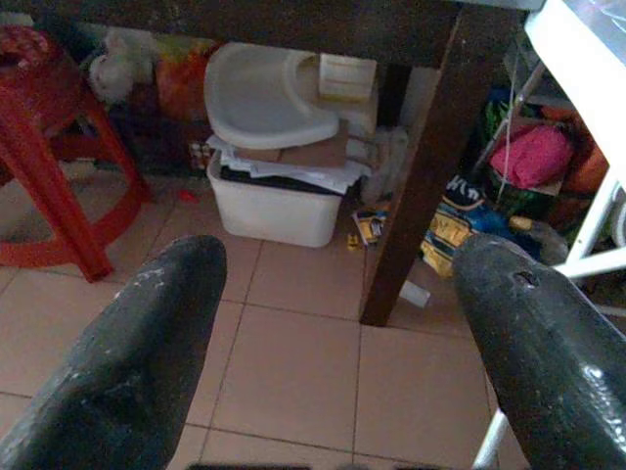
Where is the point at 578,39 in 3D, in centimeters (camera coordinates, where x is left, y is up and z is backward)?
(-20.5, 15.4, -31.0)

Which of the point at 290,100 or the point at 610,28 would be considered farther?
the point at 290,100

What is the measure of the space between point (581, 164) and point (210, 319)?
0.971m

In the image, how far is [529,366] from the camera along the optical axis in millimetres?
66

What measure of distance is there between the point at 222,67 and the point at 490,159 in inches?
27.26

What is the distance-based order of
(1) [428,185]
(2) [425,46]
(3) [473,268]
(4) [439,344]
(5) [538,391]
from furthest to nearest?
(4) [439,344] → (1) [428,185] → (2) [425,46] → (3) [473,268] → (5) [538,391]

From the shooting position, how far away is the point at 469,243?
99 millimetres

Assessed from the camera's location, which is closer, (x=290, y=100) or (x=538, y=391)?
(x=538, y=391)

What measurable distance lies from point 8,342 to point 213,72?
75.6 centimetres

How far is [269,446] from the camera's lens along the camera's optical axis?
2.383 feet

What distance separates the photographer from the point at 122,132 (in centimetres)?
104.4

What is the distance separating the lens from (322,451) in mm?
727

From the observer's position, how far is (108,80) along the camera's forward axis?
0.988 m

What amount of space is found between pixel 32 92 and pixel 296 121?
0.487 m

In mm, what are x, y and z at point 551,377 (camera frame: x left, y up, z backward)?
(-36, -22, -61)

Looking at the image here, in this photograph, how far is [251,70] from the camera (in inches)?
39.80

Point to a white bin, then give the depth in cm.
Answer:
(275,201), 88.6 cm

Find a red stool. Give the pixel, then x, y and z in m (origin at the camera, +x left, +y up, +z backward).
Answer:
(45, 176), at (0.498, 0.108, -0.721)

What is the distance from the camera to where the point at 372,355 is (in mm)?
844
